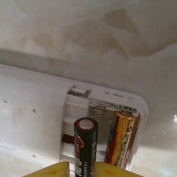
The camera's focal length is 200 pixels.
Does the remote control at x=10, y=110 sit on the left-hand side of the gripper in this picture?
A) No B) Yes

B

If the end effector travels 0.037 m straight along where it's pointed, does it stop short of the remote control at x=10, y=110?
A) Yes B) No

B

